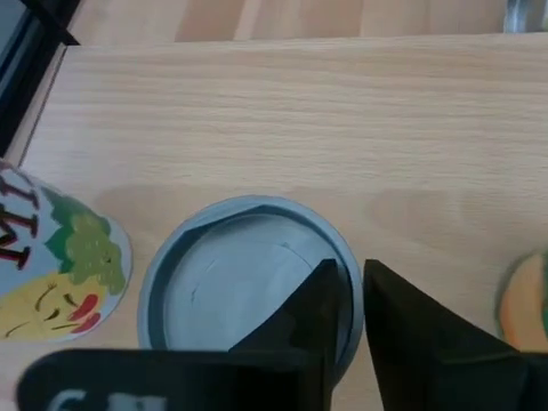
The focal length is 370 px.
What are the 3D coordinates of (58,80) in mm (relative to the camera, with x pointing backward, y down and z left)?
(-236, -75, 128)

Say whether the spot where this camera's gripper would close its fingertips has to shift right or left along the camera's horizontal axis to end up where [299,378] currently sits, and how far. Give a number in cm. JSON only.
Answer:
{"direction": "left", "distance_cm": 2.0}

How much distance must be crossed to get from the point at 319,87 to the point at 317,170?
4.9cm

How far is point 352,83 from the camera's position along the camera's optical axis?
7.52 inches

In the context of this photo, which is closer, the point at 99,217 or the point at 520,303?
the point at 520,303

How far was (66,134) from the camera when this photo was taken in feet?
0.718

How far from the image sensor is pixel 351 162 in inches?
6.88

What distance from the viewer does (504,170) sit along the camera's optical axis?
0.157m

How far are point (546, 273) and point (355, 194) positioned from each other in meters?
0.084

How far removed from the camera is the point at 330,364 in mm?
72

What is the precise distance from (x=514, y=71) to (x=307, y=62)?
0.349 ft

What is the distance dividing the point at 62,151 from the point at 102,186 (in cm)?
3.7

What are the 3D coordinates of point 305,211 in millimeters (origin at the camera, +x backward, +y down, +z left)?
(-108, 2, -9)

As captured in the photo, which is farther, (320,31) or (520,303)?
(320,31)

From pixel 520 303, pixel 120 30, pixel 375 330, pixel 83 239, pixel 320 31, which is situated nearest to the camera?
pixel 375 330

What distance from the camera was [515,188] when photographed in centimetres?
15.3

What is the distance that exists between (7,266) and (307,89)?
148mm

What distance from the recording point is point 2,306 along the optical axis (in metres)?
0.124

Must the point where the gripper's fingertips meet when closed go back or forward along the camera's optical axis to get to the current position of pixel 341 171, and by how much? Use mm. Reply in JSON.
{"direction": "forward", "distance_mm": 67}

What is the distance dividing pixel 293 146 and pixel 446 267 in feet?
0.299

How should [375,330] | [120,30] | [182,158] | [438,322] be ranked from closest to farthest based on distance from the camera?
[438,322]
[375,330]
[182,158]
[120,30]

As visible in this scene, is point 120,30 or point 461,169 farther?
point 120,30

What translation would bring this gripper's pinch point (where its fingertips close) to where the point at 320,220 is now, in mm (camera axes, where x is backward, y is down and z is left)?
(1, -16, 9)

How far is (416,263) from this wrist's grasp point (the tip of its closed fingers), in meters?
0.058

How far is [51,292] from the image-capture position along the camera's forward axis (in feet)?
0.454

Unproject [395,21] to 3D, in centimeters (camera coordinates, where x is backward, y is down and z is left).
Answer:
(-25.6, -13.2, -8.7)

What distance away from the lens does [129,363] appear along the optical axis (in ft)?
0.121
